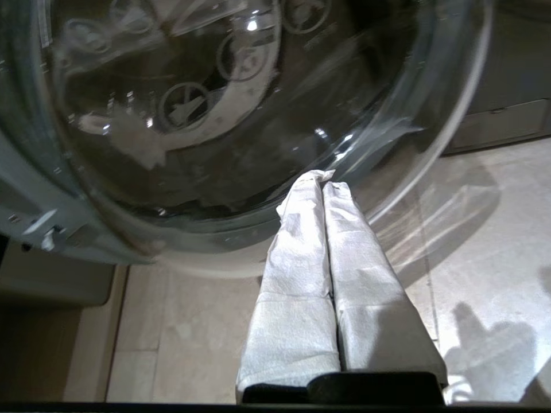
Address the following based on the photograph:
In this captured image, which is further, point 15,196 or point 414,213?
point 414,213

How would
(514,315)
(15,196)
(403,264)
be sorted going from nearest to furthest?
(15,196)
(514,315)
(403,264)

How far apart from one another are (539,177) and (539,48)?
0.289 m

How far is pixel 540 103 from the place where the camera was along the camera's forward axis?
0.654 meters

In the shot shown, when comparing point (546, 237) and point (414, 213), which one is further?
point (414, 213)

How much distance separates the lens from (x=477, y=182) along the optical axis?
0.780 metres

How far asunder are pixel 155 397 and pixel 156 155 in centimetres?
75.7

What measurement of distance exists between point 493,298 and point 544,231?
15.9 cm

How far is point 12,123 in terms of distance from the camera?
29.3 cm

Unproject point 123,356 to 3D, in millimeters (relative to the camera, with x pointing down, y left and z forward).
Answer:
(402, 410, 1019)

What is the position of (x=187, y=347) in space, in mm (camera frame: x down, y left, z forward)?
(349, 218, 936)

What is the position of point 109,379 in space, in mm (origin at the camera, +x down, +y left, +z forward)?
(461, 444, 1012)

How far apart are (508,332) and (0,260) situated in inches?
42.82

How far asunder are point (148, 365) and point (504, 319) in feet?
2.692

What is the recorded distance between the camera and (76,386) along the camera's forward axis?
3.345ft

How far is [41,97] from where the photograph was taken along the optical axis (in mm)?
288

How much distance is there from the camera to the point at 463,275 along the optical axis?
0.723 meters

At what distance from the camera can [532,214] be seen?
2.333 feet

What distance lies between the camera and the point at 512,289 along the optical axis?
678mm

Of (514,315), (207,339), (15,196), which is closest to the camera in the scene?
(15,196)

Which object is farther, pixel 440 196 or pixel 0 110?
pixel 440 196

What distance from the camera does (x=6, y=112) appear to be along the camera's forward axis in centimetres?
28.6

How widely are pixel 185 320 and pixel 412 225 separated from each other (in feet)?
1.981
